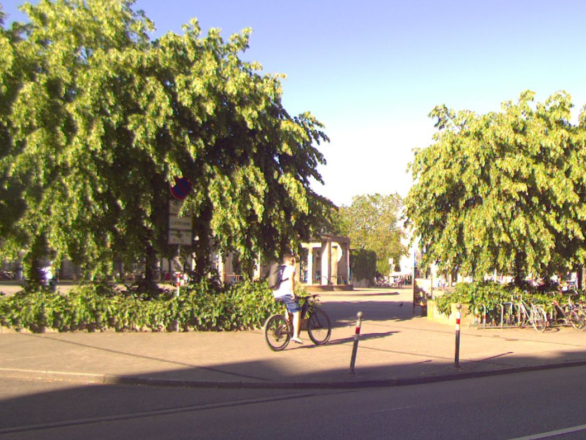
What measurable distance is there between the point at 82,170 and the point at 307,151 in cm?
542

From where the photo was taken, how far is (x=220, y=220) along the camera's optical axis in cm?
1431

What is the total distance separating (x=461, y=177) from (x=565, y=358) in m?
6.91

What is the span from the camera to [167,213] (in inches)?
552

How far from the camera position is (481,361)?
919 centimetres

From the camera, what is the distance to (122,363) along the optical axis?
9.22 m

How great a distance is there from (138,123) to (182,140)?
1064mm

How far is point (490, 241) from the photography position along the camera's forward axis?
15.5 m

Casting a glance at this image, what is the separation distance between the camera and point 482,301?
15058mm

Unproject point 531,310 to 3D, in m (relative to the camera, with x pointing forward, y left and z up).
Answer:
(14.48, -6.67, -2.41)

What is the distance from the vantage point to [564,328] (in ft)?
45.3

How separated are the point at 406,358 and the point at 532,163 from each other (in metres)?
8.29

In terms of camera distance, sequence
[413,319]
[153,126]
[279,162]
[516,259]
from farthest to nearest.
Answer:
[516,259]
[413,319]
[279,162]
[153,126]

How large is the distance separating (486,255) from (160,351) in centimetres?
972

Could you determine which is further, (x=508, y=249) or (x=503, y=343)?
(x=508, y=249)

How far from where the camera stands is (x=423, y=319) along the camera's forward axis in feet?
52.2

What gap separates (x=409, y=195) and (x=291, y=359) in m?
9.31

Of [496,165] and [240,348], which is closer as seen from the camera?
[240,348]

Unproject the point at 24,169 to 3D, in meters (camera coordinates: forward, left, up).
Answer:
(13.42, 5.82, 1.02)

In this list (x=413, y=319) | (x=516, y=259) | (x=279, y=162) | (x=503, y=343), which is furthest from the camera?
(x=516, y=259)

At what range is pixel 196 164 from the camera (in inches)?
549

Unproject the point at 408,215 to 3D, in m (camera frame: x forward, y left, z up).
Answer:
(17.67, -3.78, 0.16)

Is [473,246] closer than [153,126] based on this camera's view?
No
